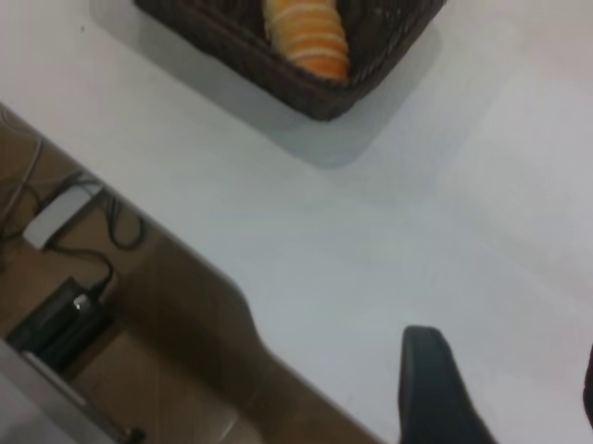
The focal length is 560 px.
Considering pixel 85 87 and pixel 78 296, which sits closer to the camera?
pixel 85 87

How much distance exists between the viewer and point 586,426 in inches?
15.95

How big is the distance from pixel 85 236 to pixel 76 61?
926 mm

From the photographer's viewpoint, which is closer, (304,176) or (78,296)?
(304,176)

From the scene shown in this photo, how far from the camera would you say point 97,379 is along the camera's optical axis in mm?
1236

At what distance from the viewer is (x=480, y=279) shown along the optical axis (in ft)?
1.465

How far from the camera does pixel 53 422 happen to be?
2.305 ft

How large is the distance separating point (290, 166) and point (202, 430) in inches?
34.84

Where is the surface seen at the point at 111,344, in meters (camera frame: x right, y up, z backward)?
(-0.402, -0.264, -1.267)

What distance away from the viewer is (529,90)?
52.3 centimetres

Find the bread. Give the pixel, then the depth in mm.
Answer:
(310, 37), 457 mm

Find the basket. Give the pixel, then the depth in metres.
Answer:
(315,88), 0.400 metres

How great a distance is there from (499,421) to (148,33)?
1.448 ft

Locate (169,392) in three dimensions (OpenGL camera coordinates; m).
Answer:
(-0.265, -0.360, -1.226)

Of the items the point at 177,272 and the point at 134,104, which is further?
the point at 177,272

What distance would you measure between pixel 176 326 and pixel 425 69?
0.932m

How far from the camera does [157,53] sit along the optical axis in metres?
0.519

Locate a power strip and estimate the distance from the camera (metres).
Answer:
(61, 217), 1.370 metres

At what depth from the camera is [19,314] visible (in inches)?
50.81

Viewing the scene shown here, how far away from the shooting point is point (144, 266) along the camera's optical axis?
134.3 centimetres
